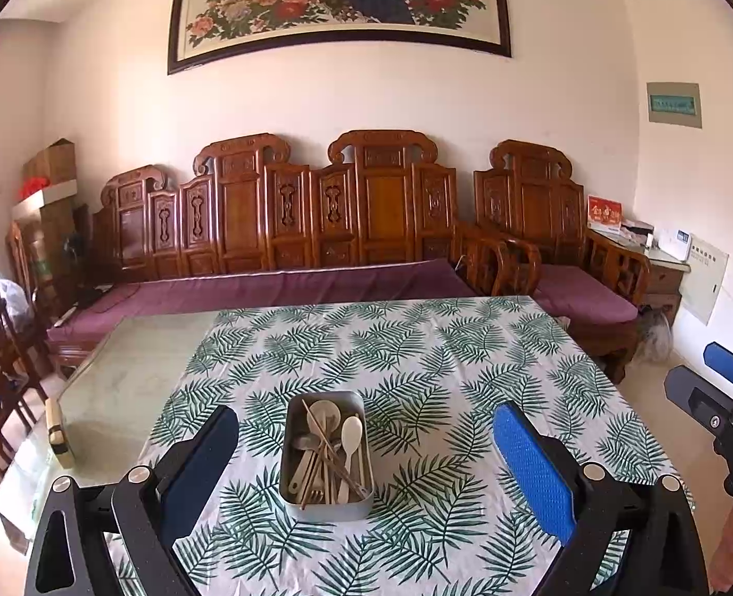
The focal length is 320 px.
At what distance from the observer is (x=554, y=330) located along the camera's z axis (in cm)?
75.4

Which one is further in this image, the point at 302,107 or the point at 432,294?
the point at 302,107

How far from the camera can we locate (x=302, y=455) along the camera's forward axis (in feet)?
1.419

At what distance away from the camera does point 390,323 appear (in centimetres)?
81.1

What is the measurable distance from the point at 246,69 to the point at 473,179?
1300 millimetres

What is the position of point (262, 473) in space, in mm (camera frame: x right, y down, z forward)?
(-159, 265, 414)

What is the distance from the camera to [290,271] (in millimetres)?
1464

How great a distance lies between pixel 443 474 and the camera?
16.19 inches

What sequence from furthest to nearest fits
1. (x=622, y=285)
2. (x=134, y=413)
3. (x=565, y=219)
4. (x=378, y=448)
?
(x=565, y=219) > (x=622, y=285) > (x=134, y=413) > (x=378, y=448)

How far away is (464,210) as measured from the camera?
154.9cm

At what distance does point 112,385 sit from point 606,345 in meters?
1.722

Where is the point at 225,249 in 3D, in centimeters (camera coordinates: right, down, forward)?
(-71.1, -25.0, 148.7)

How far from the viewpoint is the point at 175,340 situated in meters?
0.752

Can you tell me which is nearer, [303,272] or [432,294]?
[432,294]

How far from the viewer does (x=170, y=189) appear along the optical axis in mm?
1424

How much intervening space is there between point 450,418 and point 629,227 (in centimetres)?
184.1

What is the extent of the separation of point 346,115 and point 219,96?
2.211 feet

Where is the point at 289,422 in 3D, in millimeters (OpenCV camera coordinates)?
(-121, 192, 460)

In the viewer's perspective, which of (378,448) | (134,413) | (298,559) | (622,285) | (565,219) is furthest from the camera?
(565,219)

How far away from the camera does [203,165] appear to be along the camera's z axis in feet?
4.532

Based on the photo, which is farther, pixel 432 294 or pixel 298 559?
pixel 432 294

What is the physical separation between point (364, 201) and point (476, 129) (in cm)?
70.5

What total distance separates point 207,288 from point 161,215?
0.576 m
